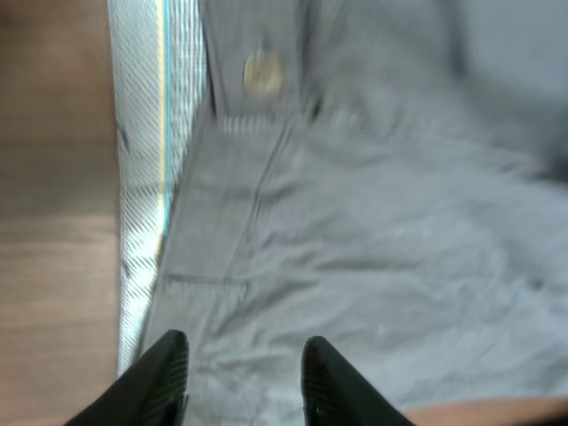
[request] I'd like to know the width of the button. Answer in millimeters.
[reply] I'd estimate 18 mm.
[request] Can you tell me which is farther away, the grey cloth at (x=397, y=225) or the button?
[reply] Looks like the grey cloth.
